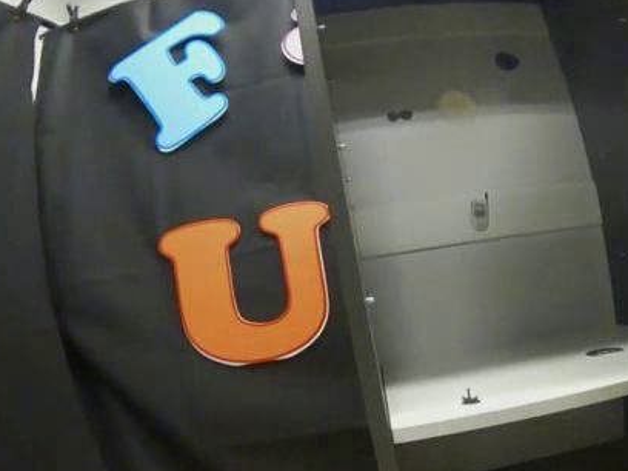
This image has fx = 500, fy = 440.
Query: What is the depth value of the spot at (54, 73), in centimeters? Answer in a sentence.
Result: By my estimate, the spot at (54, 73) is 94.8 cm from the camera.
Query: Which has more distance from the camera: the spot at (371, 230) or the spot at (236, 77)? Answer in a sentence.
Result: Looking at the spot at (236, 77) and the spot at (371, 230), the one further back is the spot at (236, 77).
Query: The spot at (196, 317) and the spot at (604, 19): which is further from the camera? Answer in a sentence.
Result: In terms of distance to the camera, between the spot at (196, 317) and the spot at (604, 19) the larger belongs to the spot at (196, 317).
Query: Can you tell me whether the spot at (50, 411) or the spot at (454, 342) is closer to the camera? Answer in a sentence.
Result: The spot at (50, 411) and the spot at (454, 342) differ in depth, and the closer of them is the spot at (454, 342).
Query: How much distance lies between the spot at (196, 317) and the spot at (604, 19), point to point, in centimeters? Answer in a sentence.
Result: Taking depth into account, the spot at (196, 317) and the spot at (604, 19) are 79.8 cm apart.
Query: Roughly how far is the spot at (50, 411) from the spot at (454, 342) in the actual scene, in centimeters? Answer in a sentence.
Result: Between the spot at (50, 411) and the spot at (454, 342), the distance is 70.8 cm.
